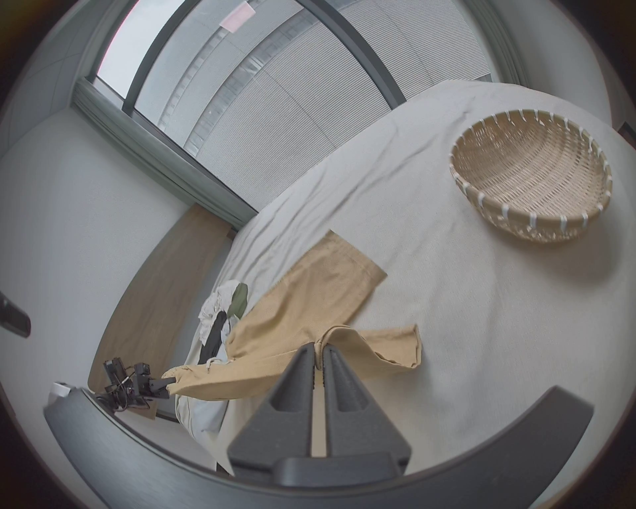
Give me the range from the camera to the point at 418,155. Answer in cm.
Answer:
Approximately 38.9 centimetres.
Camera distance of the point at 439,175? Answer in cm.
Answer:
That's 30.6 centimetres.
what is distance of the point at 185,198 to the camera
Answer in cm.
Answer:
Close to 115.8 centimetres.
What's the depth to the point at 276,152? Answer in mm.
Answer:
Around 1110 millimetres.
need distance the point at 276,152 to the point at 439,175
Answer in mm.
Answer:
About 1134 millimetres, straight-line.
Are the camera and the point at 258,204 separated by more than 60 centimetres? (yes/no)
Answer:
yes
